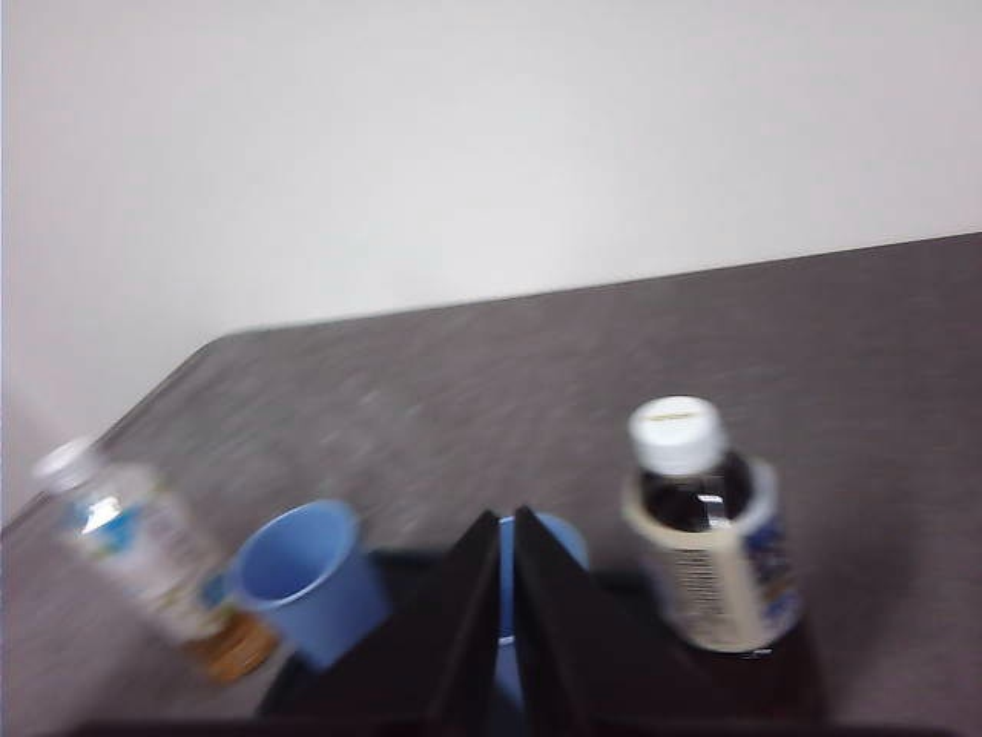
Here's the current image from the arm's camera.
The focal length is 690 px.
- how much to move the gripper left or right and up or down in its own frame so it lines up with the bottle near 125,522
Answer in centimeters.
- left: 24.1 cm / down: 18.0 cm
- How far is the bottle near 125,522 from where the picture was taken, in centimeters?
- approximately 44.2 cm
